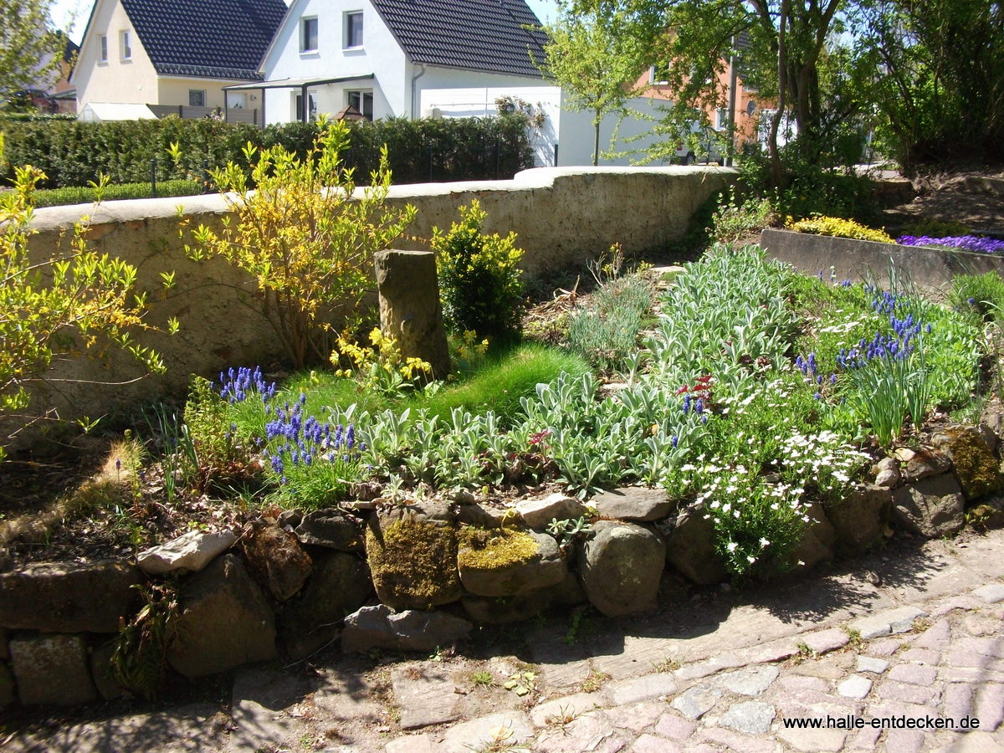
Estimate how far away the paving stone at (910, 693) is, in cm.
339.3
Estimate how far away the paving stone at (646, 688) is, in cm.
355.3
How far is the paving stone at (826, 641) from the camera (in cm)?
376.4
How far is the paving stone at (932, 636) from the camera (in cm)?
374.4
